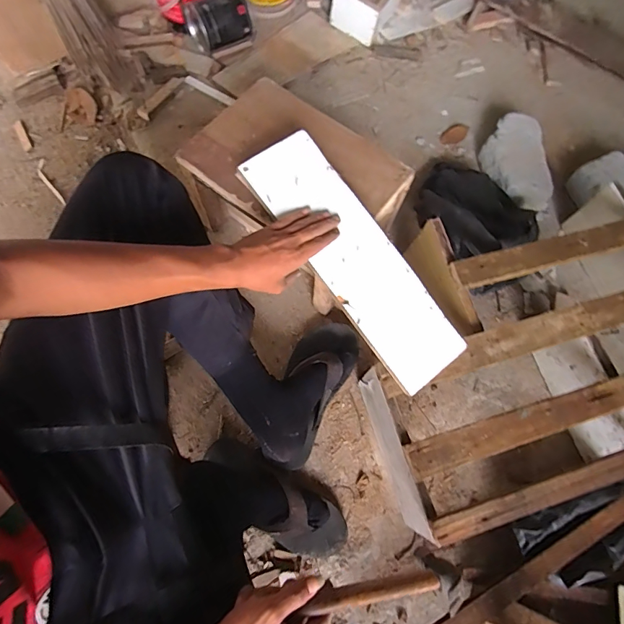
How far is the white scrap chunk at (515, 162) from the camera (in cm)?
87.3
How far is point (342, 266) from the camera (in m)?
0.57
